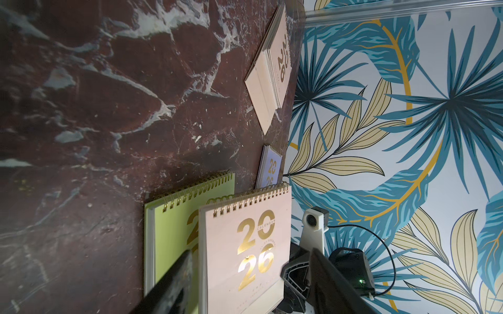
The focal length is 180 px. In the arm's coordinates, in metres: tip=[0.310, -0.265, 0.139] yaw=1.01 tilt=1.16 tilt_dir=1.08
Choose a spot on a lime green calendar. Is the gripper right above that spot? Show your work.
Lime green calendar: pixel (171, 213)
Where the gripper would land: (111, 198)
Offset right in the picture ~ 0.037 m
Offset up in the picture ~ -0.037 m
Picture right, in the arm's axes = (cos(yaw), sin(yaw)) = (cos(1.01), sin(1.01)) = (0.532, 0.847)
Picture up, in the arm's axes = (-sin(yaw), cos(yaw)) = (-0.847, 0.532)
Move = offset right * picture right + offset up * picture up = 0.037 * (0.532, 0.847) + (-0.037) * (-0.847, 0.532) = (0.051, 0.012) m
New position = tip + move = (0.310, -0.265) + (0.051, 0.012) = (0.361, -0.253) m
Distance to move = sqrt(0.051**2 + 0.012**2) = 0.052 m
Lined up (within 0.02 m)? 0.052 >= 0.02, so no
